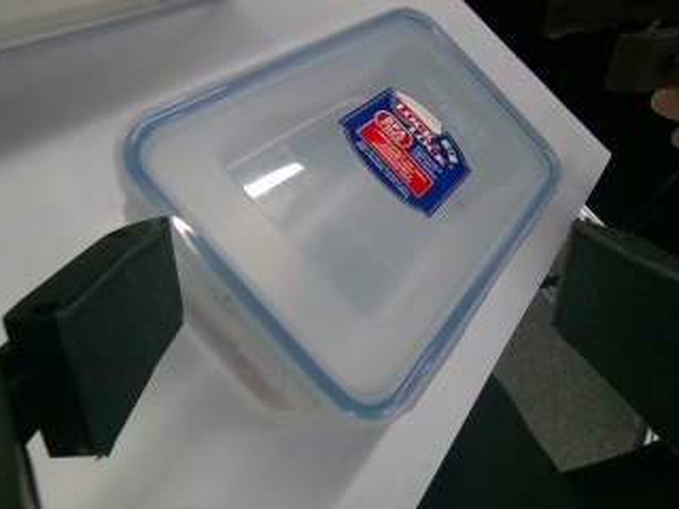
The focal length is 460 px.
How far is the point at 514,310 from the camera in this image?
279 millimetres

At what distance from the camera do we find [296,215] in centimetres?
14.8

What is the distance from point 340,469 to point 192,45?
0.230 meters

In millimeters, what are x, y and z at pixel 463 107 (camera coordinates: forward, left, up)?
(220, -60, 71)

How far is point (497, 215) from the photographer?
0.647ft

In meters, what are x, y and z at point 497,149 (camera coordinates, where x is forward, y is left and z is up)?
(0.219, -0.075, 0.050)

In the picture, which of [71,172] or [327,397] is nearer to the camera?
[327,397]

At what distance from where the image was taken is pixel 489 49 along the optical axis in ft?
1.317

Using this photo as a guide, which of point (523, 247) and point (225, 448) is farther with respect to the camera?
point (523, 247)

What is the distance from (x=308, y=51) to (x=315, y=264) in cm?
9.6

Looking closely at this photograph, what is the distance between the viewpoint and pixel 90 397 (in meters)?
0.065

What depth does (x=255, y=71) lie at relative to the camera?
0.169 m

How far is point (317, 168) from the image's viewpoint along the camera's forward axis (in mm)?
160

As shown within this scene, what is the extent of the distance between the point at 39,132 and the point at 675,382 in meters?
0.229

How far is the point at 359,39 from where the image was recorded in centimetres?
20.7

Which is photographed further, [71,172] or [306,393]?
[71,172]

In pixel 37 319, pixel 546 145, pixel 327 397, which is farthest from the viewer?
pixel 546 145

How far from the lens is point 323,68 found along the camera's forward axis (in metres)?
0.186

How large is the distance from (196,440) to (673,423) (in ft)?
0.496

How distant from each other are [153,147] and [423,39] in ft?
0.514

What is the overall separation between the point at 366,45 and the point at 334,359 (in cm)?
14.5

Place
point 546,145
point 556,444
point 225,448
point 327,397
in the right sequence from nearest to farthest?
point 327,397
point 225,448
point 546,145
point 556,444

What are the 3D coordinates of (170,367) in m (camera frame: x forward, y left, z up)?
(0.178, 0.066, -0.044)
